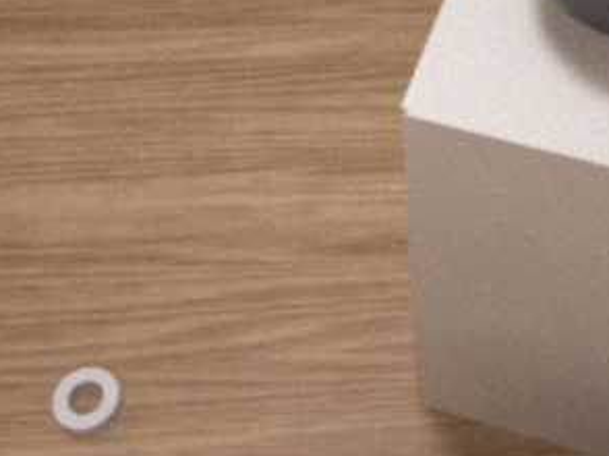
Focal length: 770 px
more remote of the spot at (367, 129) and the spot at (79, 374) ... spot at (367, 129)
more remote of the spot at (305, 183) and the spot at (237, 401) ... spot at (305, 183)
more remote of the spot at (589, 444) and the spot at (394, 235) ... spot at (394, 235)
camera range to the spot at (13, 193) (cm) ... 86.6
